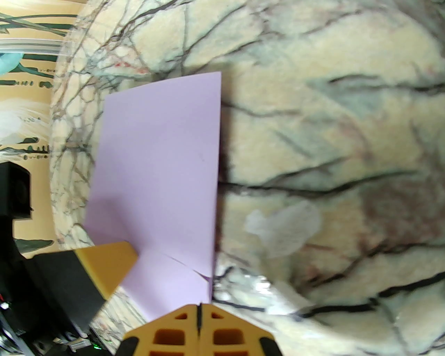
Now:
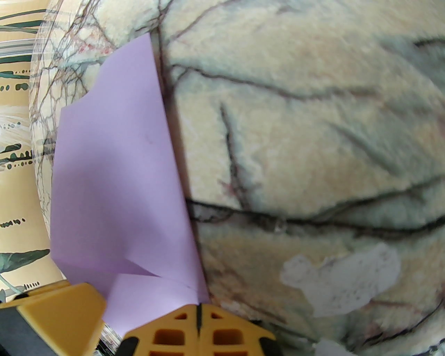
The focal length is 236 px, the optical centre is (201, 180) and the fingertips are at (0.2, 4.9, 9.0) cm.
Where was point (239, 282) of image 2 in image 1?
[219, 234]
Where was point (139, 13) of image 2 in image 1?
[169, 48]
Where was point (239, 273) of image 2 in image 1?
[219, 227]
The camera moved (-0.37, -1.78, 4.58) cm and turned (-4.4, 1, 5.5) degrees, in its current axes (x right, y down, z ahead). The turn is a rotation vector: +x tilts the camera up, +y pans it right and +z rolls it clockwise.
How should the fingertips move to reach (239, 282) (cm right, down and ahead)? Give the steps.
In image 1: (219, 234)
Lens distortion: too large to triangulate
Depth by eye ≈ 7.6 cm
Right of the camera ≈ 1.3 cm
Down from the camera ≈ 3.6 cm
Offset = (right, down, depth) - fingertips = (1.3, 3.6, 7.6) - (0.2, 4.9, 9.0) = (1.1, -1.3, -1.4) cm
Between the fingers? no
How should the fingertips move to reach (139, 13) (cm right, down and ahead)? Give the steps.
In image 1: (169, 48)
Lens distortion: too large to triangulate
Depth by eye ≈ 8.5 cm
Right of the camera ≈ -2.9 cm
Down from the camera ≈ -7.8 cm
Offset = (right, down, depth) - fingertips = (-2.9, -7.8, 8.5) - (0.2, 4.9, 9.0) = (-3.1, -12.7, -0.5) cm
Between the fingers? no
